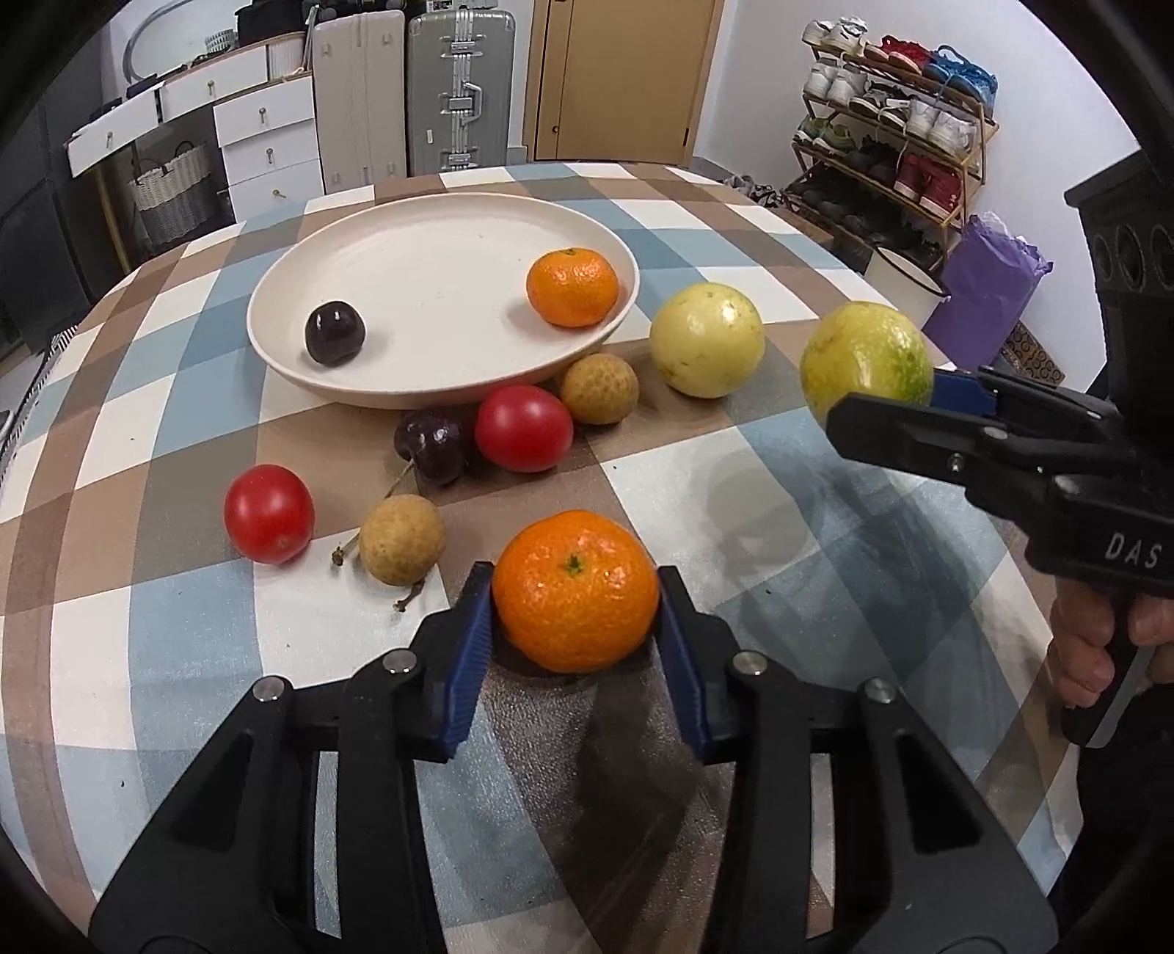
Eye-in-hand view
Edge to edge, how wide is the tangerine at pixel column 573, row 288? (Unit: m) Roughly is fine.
Probably around 0.04 m.
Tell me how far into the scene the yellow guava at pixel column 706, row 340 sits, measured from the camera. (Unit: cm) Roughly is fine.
Depth: 16 cm.
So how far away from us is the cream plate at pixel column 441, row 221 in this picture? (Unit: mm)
265 mm or so.
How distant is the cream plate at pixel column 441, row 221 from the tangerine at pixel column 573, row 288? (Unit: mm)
About 145 mm, straight-line.
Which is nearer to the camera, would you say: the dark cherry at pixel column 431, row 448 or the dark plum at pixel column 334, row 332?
The dark cherry is closest.
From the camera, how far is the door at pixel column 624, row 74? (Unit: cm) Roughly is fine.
About 182 cm from the camera.
